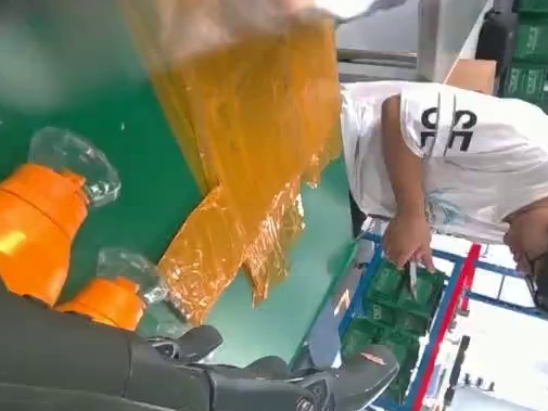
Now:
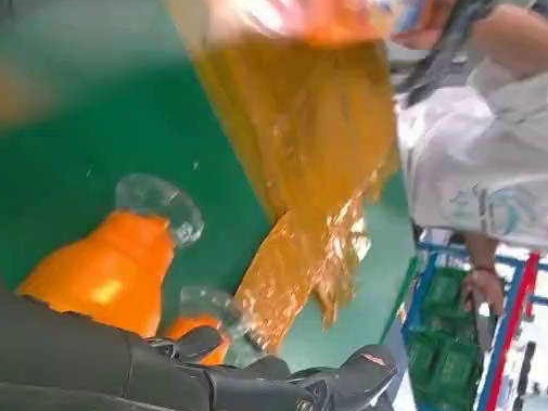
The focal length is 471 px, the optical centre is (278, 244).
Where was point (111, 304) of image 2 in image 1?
[14, 254]
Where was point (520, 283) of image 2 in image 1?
[458, 279]
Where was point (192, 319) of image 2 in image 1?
[109, 281]
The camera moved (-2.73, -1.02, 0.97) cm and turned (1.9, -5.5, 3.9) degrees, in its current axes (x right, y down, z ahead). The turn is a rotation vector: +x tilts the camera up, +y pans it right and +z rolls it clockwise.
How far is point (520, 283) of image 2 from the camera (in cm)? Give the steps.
Same point in image 1: (458, 279)
Lens distortion: small
Without the rotation = (458, 279) rotated by (-1.9, 5.5, -3.9) degrees = (515, 282)
Shift in x = 515 − 520 = -5 px, too small to triangulate
Depth ≈ 290.7 cm
